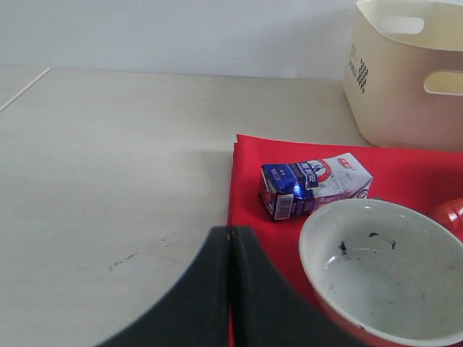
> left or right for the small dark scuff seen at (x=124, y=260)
left
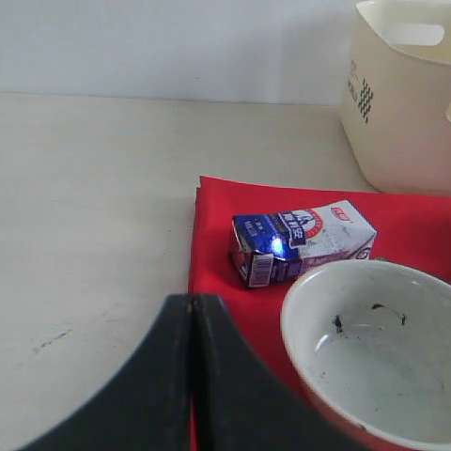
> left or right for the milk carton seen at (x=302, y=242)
right
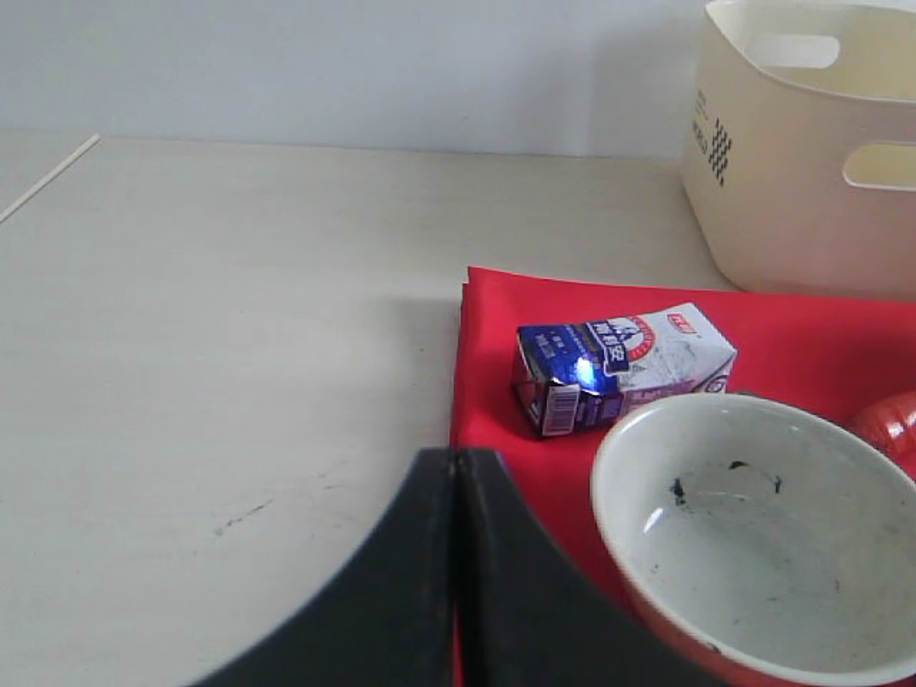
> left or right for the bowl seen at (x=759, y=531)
right
